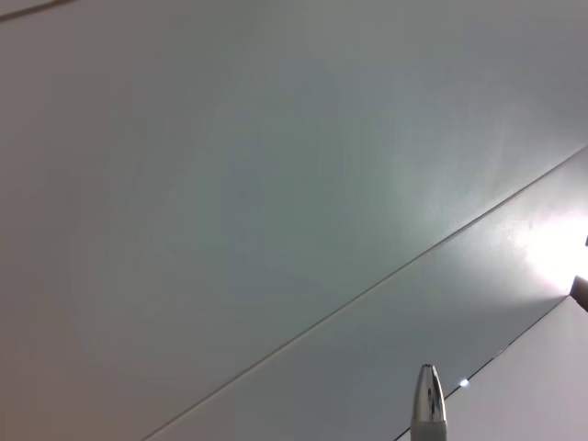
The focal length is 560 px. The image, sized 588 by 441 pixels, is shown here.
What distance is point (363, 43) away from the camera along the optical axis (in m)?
0.491

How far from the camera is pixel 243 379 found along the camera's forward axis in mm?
613

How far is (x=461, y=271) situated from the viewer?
82.4 centimetres

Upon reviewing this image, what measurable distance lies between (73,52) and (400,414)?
783 millimetres

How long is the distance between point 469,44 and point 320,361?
1.316 feet

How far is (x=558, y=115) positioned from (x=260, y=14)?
1.773 ft

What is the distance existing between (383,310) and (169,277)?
34.5 centimetres

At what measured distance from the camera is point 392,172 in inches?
23.81

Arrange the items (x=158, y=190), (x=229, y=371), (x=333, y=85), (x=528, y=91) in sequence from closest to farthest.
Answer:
1. (x=158, y=190)
2. (x=333, y=85)
3. (x=229, y=371)
4. (x=528, y=91)

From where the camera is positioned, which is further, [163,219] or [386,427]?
[386,427]

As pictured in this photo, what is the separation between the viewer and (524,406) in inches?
39.97

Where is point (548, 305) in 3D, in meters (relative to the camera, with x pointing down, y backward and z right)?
(0.167, -1.137, 0.524)

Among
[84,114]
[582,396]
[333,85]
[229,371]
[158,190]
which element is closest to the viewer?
[84,114]

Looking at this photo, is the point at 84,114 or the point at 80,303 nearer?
the point at 84,114

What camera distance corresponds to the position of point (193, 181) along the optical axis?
448 millimetres

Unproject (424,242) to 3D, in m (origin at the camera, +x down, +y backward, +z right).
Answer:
(0.025, -0.717, 0.176)

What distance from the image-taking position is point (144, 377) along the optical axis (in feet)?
1.701

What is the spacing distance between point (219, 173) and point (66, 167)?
0.122 metres

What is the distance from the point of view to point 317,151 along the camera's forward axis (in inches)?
20.38

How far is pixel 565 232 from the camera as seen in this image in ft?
3.292

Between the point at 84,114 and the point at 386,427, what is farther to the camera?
the point at 386,427

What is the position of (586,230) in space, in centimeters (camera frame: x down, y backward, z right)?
(1.4, -106.3, 56.2)

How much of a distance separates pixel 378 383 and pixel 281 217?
403 mm
